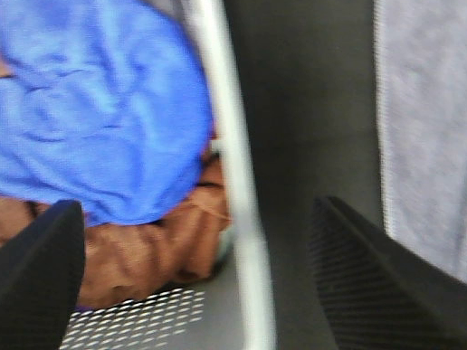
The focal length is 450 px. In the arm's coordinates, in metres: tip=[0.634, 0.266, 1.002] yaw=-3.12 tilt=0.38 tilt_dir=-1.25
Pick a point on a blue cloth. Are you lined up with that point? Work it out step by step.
Blue cloth: pixel (81, 106)
Spot straight below the gripper: (223, 151)
Error right in the picture ≈ -0.103 m
Error up in the picture ≈ 0.034 m
Picture right, in the arm's axes = (cos(yaw), sin(yaw)) = (cos(-3.12), sin(-3.12)) = (-1.000, -0.022)
Picture up, in the arm's axes = (-sin(yaw), cos(yaw)) = (0.022, -1.000)
Move = error right × picture right + error up × picture up = -0.103 × (-1.000, -0.022) + 0.034 × (0.022, -1.000) = (0.104, -0.032) m
New position = tip + move = (0.634, 0.266) + (0.104, -0.032) = (0.738, 0.234) m
Length of the move = √(0.104² + (-0.032)²) = 0.109 m
Lined up (within 0.02 m)? 0.109 ≥ 0.02, so no
